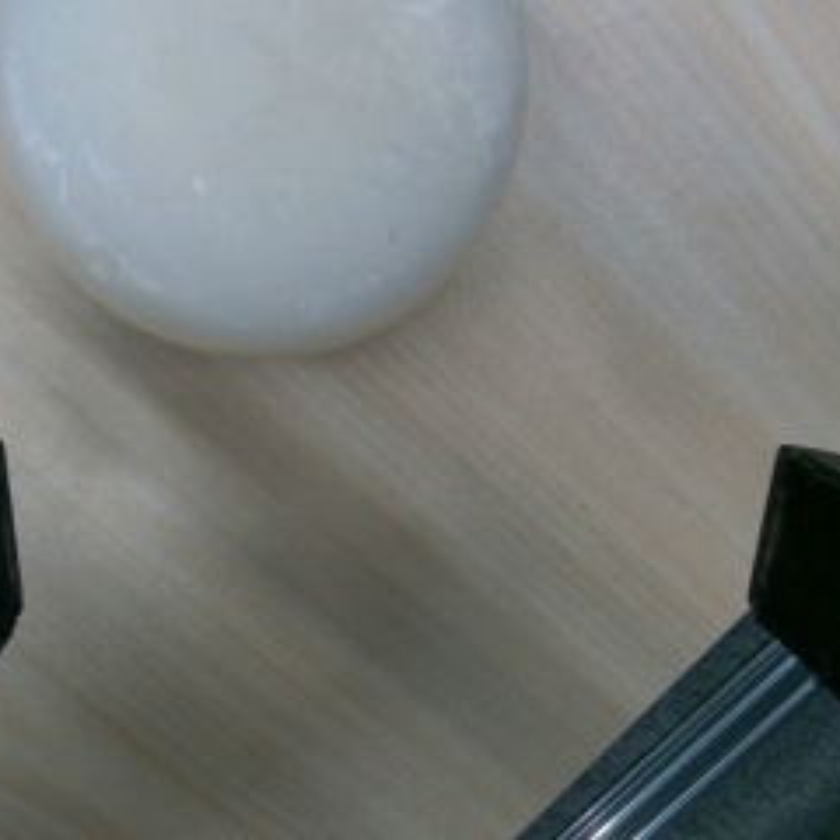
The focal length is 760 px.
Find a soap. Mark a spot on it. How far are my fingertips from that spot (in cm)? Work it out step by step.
Where the fingertips would meet: pixel (377, 463), depth ≈ 11.2 cm
Soap: pixel (257, 166), depth ≈ 8.6 cm
Forward = object depth - fingertip depth = 8.6 - 11.2 = -2.6 cm
Right of the fingertips ≈ -1.6 cm
Down from the fingertips ≈ -3.5 cm
Straight-line distance = √(forward² + right² + down²) = √((-2.6)² + (-1.6)² + (-3.5)²) = 4.6 cm
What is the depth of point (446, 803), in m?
0.154
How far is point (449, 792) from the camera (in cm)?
15.3
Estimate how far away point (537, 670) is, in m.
0.148
